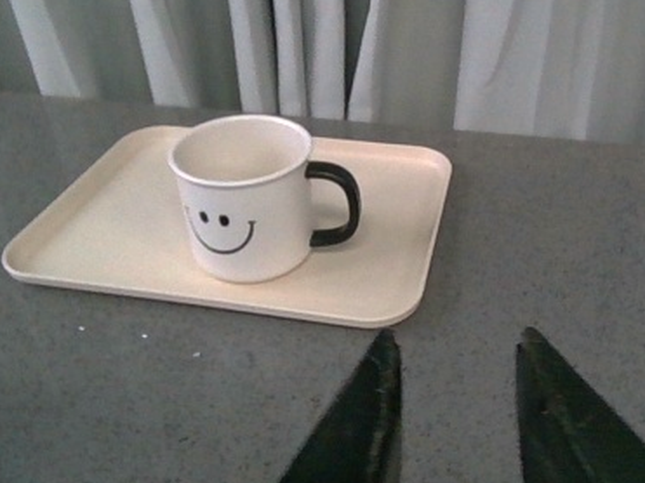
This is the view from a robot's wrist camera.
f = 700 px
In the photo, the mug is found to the left of the gripper.
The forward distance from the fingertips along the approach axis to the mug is 0.30 m.
